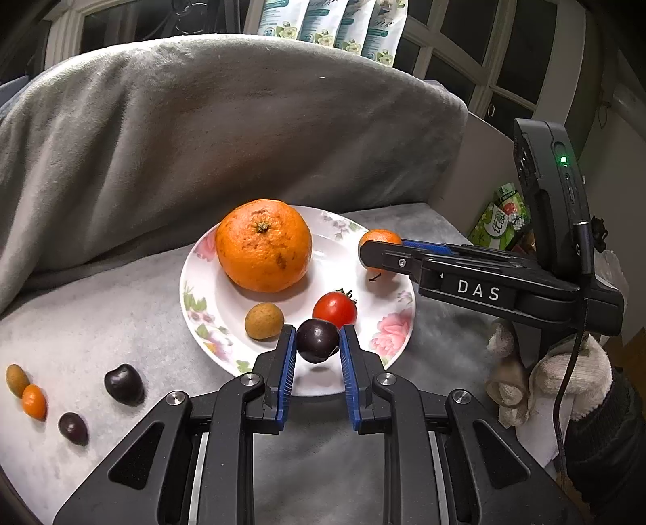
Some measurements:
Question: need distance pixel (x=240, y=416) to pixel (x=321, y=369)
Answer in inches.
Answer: 3.6 inches

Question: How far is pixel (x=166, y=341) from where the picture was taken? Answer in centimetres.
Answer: 15.3 centimetres

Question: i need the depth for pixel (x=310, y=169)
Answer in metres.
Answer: 0.248 metres

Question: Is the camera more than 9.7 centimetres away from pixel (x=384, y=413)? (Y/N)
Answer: N

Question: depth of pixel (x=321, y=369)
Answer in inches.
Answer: 5.8 inches

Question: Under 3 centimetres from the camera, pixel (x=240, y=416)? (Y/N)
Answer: N

